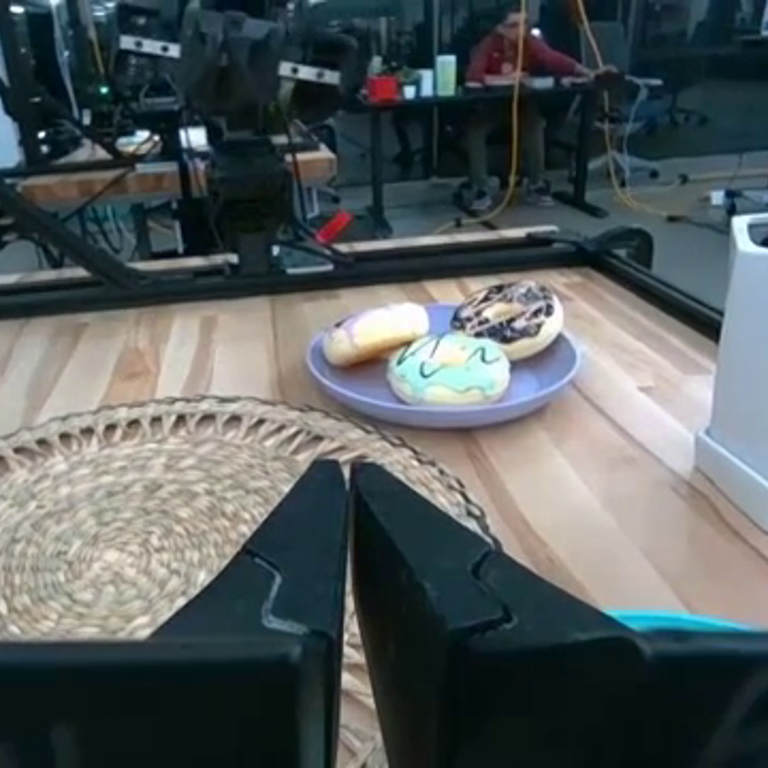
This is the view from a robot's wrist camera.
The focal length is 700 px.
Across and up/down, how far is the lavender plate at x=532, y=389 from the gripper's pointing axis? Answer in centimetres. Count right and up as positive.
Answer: +15.3, -11.5
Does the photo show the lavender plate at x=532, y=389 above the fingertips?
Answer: yes
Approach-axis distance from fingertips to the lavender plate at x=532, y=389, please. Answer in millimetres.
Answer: 352
